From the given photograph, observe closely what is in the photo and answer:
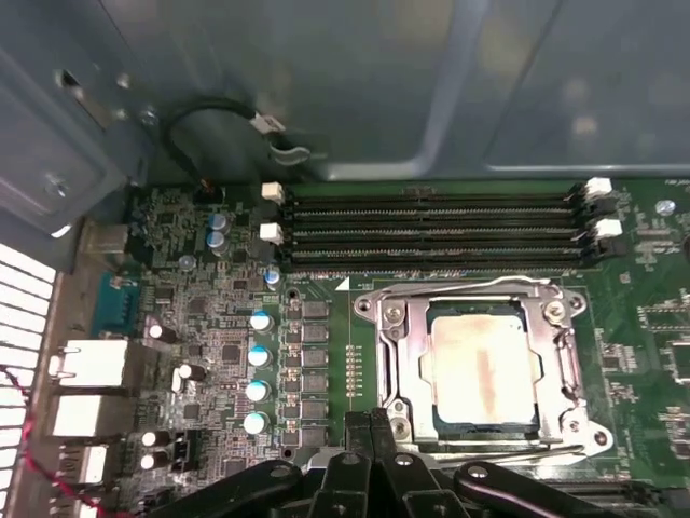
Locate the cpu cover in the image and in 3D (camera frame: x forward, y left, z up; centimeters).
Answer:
[565,373], at (17.4, -9.1, -4.5)

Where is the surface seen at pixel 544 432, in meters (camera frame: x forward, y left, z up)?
(0.166, -0.079, -0.066)

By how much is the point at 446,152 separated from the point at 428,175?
1.9cm

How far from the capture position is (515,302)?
7.28 inches

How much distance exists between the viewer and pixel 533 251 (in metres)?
0.195

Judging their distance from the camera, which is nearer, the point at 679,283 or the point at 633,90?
the point at 633,90

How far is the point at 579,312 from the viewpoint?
7.38 inches

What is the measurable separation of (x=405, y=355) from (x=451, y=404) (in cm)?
2.6

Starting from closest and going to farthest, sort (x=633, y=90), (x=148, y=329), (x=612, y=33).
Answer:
(x=612, y=33) < (x=633, y=90) < (x=148, y=329)

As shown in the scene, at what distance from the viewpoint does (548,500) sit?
0.312 ft

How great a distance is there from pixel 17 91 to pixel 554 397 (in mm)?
206

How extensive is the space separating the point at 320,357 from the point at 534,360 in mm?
88

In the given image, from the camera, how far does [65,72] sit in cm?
12.4

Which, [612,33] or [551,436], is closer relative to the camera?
[612,33]

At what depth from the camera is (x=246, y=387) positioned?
172mm

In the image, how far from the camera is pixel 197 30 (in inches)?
5.13

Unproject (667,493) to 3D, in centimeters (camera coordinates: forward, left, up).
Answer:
(15.0, -11.5, -8.1)

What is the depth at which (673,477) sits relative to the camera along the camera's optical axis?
16.6 cm
